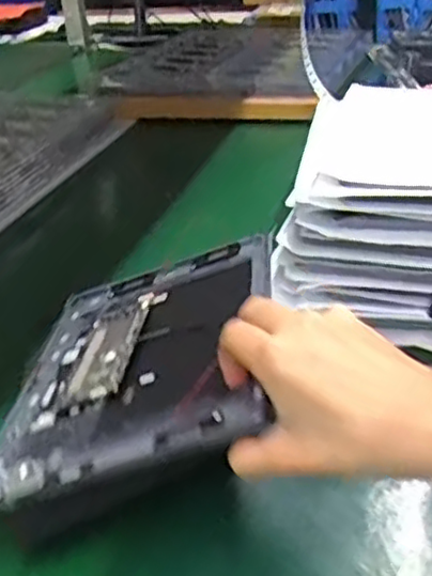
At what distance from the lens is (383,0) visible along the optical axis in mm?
1520

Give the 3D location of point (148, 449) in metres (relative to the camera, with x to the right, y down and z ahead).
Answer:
(-0.032, 0.079, 0.364)

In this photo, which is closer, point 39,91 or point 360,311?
point 360,311

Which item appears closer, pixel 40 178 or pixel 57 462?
pixel 57 462

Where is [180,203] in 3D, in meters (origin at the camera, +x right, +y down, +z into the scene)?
(-0.063, -0.152, 1.342)

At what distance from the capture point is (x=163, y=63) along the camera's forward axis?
127.1 centimetres

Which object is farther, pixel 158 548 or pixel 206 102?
pixel 206 102

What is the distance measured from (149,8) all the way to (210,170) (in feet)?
2.513

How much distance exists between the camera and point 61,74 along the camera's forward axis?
180.7 cm

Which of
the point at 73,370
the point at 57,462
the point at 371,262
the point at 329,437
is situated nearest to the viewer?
the point at 329,437

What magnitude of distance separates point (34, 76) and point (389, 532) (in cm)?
164.2

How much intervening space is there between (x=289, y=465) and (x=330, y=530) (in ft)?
0.311

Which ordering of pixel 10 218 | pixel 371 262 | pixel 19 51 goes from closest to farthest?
pixel 371 262
pixel 10 218
pixel 19 51

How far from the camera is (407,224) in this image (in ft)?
1.697

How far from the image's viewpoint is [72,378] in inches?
18.87

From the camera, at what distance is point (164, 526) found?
0.411m

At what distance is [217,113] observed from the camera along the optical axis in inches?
44.99

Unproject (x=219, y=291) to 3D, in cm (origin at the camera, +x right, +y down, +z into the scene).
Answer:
(0.3, 0.2, 51.5)

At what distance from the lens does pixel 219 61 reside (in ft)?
4.117

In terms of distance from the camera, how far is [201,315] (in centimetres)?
48.7

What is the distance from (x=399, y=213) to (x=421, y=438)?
237 mm

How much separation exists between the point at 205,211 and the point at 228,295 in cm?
83.4

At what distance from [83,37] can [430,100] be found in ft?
4.003
